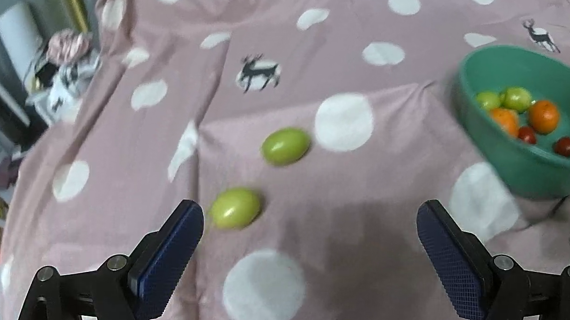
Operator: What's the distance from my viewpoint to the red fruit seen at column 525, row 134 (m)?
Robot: about 0.254 meters
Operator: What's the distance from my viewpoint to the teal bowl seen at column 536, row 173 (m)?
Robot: about 0.188 meters
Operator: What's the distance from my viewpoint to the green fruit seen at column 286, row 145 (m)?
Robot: about 0.283 meters
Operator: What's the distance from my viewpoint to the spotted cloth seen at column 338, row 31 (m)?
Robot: about 0.501 meters
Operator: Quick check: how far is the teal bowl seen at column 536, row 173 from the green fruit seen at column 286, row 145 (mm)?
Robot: about 237 millimeters
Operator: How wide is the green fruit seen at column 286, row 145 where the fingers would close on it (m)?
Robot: about 0.035 meters
